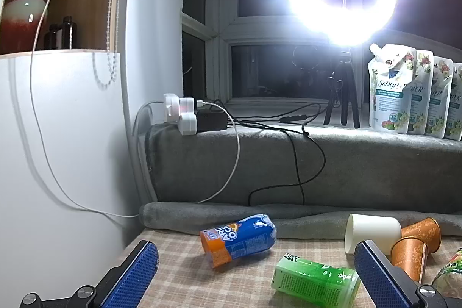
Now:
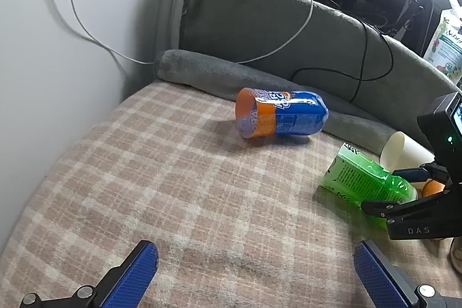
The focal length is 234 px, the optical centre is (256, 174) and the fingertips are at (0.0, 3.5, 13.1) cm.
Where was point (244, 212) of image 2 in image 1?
out of view
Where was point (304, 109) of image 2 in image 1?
[250, 234]
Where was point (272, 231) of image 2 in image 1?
out of view
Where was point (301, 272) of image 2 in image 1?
out of view
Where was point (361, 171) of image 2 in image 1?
[298, 276]
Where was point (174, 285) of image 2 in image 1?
out of view
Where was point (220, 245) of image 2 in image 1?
out of view
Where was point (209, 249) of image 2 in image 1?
out of view
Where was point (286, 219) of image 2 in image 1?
out of view
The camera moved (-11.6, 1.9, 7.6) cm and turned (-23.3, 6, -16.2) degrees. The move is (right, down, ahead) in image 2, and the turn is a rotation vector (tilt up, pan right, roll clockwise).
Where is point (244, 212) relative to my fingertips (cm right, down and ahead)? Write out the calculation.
Match in image 1: out of view, so can't triangulate
Estimated depth: about 22.8 cm
Right of the camera: about -1.3 cm
Down from the camera: about 3.8 cm
Offset = (right, down, depth) - fingertips = (-1.3, 3.8, 22.8) - (0.0, 3.5, 13.1) = (-1.3, 0.3, 9.7) cm
Between the fingers? no
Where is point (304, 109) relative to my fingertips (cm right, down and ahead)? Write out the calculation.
Match in image 1: (250, 234)
Lens distortion: small
Corrected for the turn = (250, 234) rotated by (23.3, -6, 16.2) degrees = (223, 131)
Shift in x = 223 - 304 = -81 px
Pixels from centre = 223 - 256 = -33 px
Depth = (focal length * move right - pixels from centre * move ahead) / shift = (234 * (-11.6) - (-33) * 7.6) / (-81) = (-2714.4 - (-250.8)) / (-81) = -2463.6 / (-81) = 30.4 cm
Right of the camera: about 6.4 cm
Down from the camera: about -8.8 cm
Offset = (right, down, depth) - fingertips = (6.4, -8.8, 30.4) - (0.0, 3.5, 13.1) = (6.4, -12.3, 17.3) cm
Between the fingers? no
